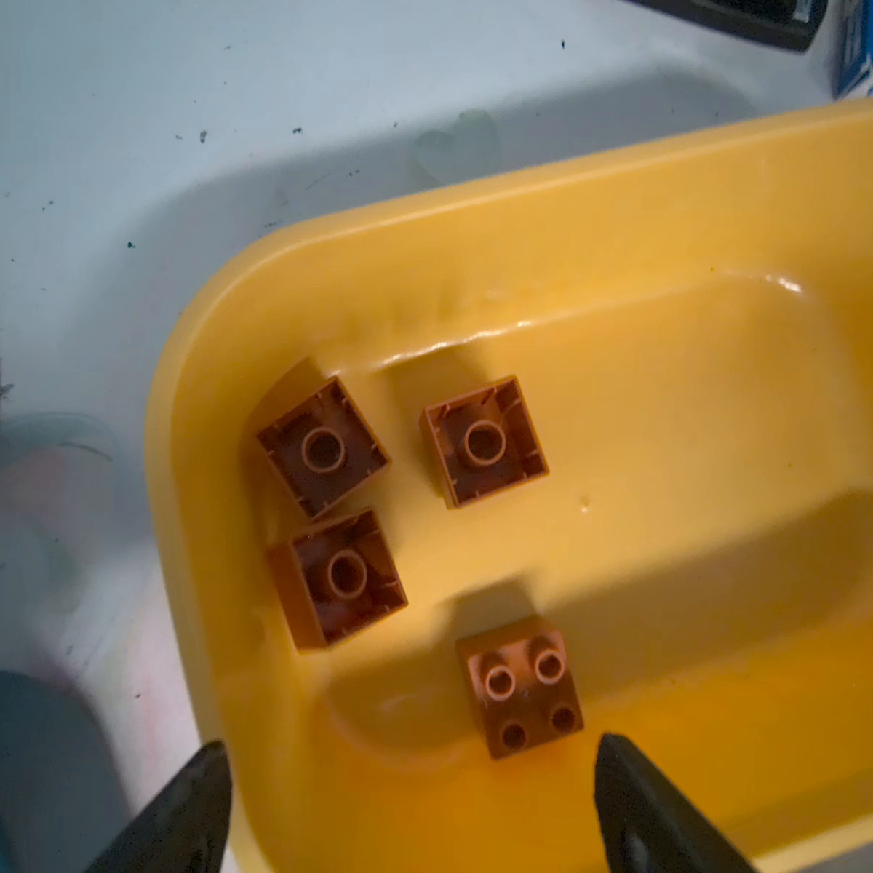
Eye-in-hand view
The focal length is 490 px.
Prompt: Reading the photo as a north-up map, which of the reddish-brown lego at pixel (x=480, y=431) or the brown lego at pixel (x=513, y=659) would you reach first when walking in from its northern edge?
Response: the reddish-brown lego

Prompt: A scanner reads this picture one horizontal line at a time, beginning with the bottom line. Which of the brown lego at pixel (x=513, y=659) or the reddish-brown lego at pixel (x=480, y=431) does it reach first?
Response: the brown lego

